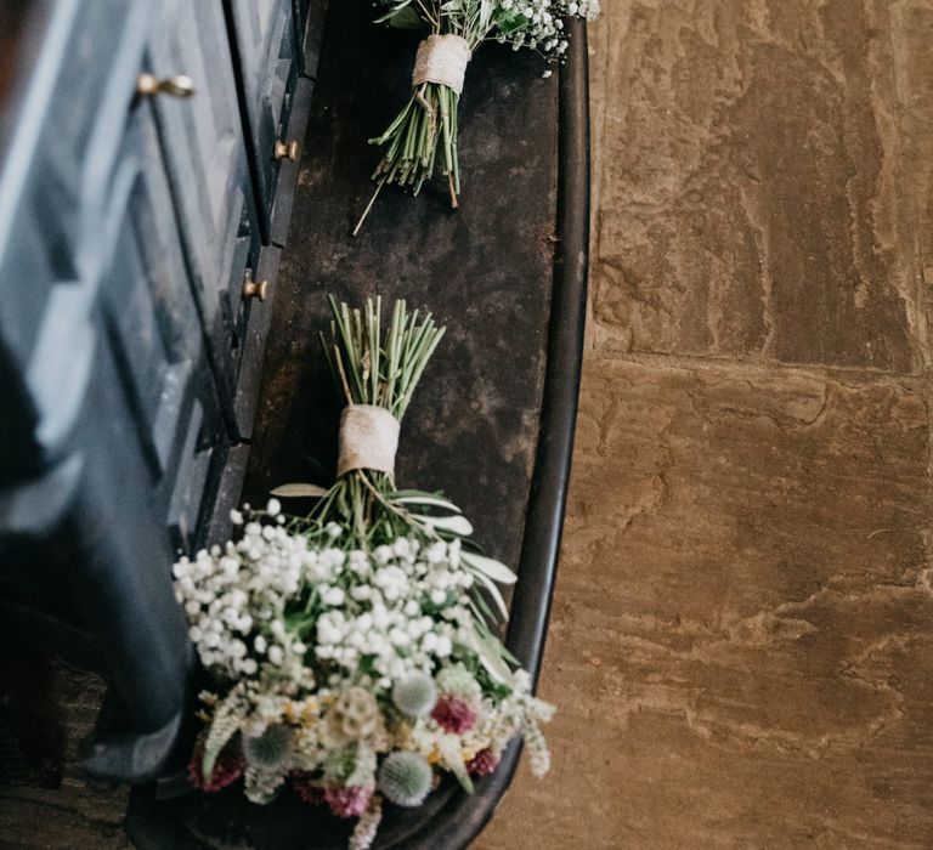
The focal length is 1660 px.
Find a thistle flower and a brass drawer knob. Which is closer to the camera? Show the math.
Thistle flower: at (405, 778), depth ≈ 111.7 cm
Brass drawer knob: at (164, 85), depth ≈ 96.5 cm
Depths: 96.5 < 111.7
Closer: brass drawer knob
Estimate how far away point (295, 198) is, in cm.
143.6
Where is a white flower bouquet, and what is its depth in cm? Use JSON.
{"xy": [358, 621], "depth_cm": 110.6}
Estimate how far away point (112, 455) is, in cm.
93.3
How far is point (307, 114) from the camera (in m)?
1.483
